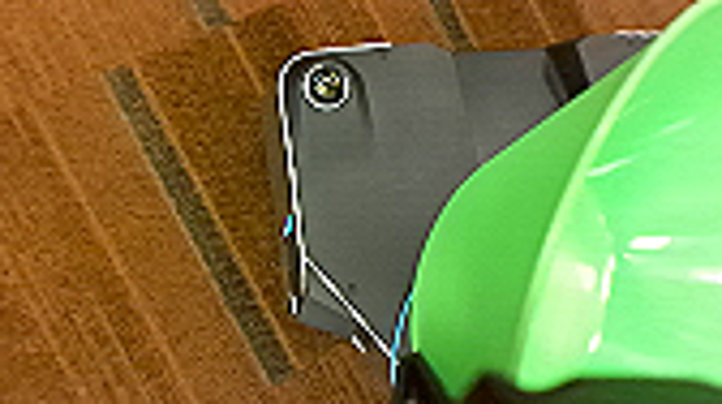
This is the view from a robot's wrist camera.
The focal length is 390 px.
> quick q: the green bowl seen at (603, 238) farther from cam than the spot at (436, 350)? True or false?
true
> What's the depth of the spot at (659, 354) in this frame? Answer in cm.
16.7 cm
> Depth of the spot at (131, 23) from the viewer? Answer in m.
0.695 m
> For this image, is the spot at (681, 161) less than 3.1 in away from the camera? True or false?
false
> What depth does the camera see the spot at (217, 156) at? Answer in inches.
27.6 in
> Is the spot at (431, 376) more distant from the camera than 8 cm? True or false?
true
